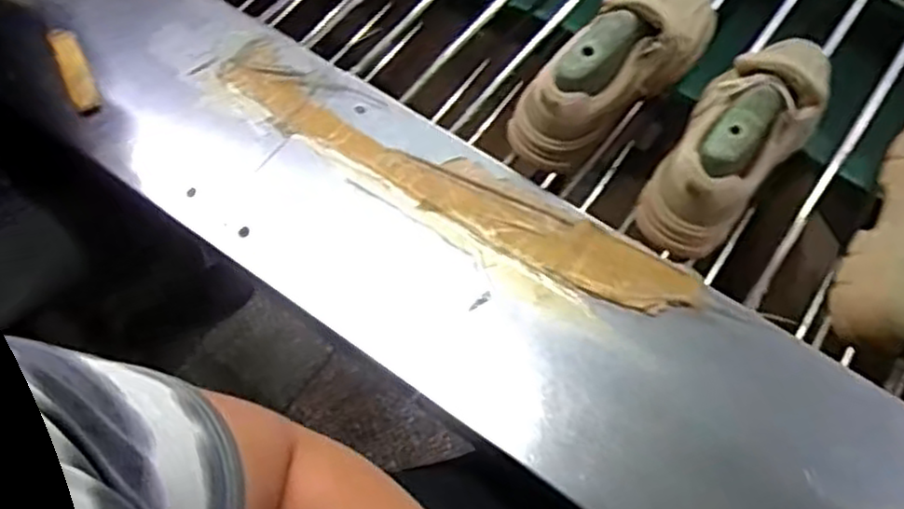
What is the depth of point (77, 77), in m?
0.785
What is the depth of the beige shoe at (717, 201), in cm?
73.4
